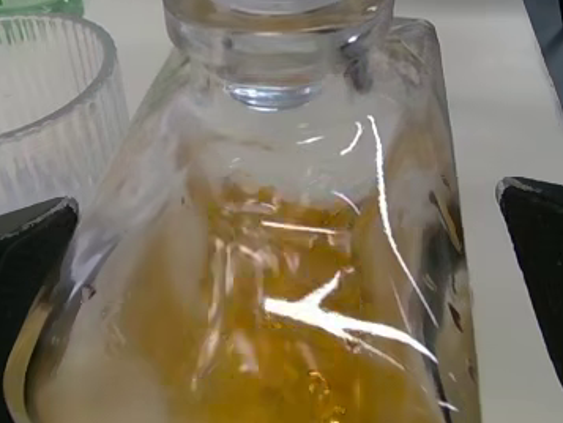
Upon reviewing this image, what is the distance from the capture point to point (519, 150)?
0.883 ft

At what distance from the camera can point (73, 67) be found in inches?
7.06

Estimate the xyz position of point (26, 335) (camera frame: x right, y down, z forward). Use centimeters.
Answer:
(-3.1, 1.5, 7.5)

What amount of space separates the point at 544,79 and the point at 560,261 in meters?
0.252

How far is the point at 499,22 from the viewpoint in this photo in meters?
0.351

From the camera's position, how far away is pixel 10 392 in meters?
0.072

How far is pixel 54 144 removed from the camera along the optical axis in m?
0.140

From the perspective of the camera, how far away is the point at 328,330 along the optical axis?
8.0 centimetres

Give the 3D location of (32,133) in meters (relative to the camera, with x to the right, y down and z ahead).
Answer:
(-0.056, -0.018, 0.135)

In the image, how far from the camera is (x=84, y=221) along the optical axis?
0.310ft

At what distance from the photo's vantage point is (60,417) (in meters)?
0.073

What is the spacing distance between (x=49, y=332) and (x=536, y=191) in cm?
7.0

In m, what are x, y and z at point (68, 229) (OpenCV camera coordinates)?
(-0.031, 0.003, 0.090)

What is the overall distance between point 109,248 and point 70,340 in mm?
17

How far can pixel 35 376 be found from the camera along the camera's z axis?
0.072 metres
